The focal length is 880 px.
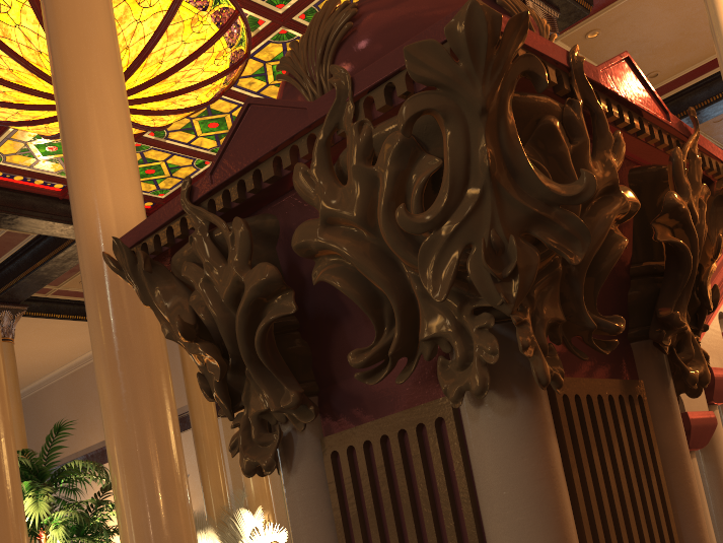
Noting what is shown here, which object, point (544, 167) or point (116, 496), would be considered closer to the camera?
point (544, 167)

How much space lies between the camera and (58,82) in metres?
4.75

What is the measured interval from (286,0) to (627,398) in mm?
8345

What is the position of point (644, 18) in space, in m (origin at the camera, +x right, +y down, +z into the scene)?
(3.06, -2.72, 10.10)

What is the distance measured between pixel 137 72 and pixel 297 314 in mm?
8016

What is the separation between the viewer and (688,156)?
2.84 ft

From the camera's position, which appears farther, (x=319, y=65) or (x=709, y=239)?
(x=709, y=239)

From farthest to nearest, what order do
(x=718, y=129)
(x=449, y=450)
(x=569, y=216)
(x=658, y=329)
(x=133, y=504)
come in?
(x=718, y=129) → (x=133, y=504) → (x=658, y=329) → (x=449, y=450) → (x=569, y=216)

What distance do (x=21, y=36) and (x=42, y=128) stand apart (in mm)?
1410

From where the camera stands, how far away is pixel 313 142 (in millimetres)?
730

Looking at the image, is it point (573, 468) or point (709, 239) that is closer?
point (573, 468)

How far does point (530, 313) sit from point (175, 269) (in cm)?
35

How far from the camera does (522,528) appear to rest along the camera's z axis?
24.8 inches

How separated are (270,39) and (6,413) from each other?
6.18 meters

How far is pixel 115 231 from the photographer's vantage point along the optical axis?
447 centimetres

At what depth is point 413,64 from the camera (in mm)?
626

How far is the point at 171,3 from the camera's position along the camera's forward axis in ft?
26.3

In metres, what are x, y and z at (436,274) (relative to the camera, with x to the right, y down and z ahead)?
(0.05, 0.00, 0.65)

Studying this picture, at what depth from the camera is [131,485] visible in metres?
4.08

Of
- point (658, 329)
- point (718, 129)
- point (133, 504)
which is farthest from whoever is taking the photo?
point (718, 129)

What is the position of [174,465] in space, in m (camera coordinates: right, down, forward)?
(-0.88, 0.92, 4.17)

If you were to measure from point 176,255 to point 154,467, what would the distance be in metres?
3.49

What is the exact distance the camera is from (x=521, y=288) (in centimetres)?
64
